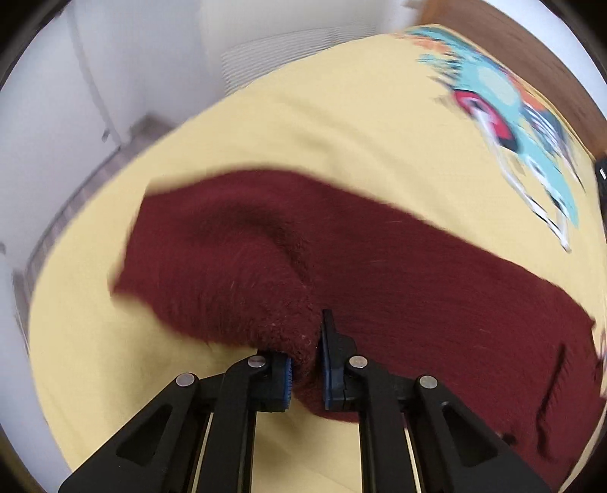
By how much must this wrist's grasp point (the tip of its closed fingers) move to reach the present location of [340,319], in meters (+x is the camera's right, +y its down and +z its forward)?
(0.026, 0.013, 0.039)

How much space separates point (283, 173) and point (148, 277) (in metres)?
0.160

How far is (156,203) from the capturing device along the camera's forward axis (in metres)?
0.207

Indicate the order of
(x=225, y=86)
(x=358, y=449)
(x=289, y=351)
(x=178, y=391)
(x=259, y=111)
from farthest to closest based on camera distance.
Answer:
(x=225, y=86) → (x=259, y=111) → (x=358, y=449) → (x=289, y=351) → (x=178, y=391)

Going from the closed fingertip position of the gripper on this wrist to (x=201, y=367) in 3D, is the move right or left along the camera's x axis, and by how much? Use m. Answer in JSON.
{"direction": "left", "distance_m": 0.081}

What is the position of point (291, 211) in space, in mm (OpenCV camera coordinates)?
(-12, -39, 197)

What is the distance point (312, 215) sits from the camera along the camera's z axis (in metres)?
0.200

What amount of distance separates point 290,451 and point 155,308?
0.161 meters

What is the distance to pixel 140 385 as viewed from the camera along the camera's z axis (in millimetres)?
141

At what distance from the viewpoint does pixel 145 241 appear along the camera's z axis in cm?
18.8

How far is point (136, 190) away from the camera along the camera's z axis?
214mm

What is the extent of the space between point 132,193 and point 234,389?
26.3cm

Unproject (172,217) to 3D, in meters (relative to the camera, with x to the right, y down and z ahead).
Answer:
(-0.128, -0.038, 0.197)

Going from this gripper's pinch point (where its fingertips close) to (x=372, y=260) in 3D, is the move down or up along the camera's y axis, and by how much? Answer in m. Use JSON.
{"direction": "up", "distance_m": 0.032}

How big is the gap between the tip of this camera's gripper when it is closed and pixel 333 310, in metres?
0.047

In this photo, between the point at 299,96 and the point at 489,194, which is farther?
the point at 299,96

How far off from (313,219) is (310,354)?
0.131 m

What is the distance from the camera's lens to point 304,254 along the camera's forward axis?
183mm

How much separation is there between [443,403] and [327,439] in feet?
0.439

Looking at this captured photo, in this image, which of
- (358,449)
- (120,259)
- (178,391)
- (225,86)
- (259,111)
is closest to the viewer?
(178,391)

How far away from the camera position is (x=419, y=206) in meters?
0.221

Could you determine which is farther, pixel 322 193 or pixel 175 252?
pixel 322 193

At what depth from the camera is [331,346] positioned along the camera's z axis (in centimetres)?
8.9

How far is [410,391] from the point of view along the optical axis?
0.066 meters

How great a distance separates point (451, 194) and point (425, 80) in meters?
0.362

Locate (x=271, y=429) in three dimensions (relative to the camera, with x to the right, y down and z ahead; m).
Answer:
(-0.026, 0.132, 0.143)

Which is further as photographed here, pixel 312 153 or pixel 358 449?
pixel 312 153
